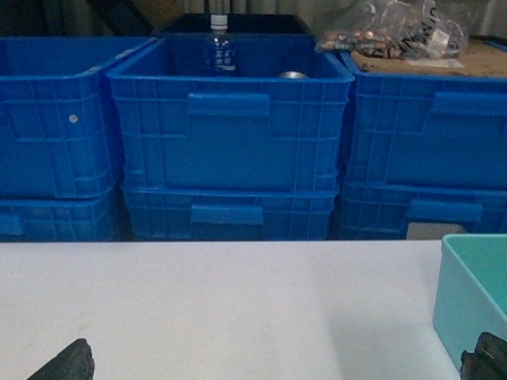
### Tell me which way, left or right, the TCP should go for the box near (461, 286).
Right

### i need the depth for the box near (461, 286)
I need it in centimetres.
40.0 cm

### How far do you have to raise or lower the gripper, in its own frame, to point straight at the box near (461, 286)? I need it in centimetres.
Down by 16.7 cm

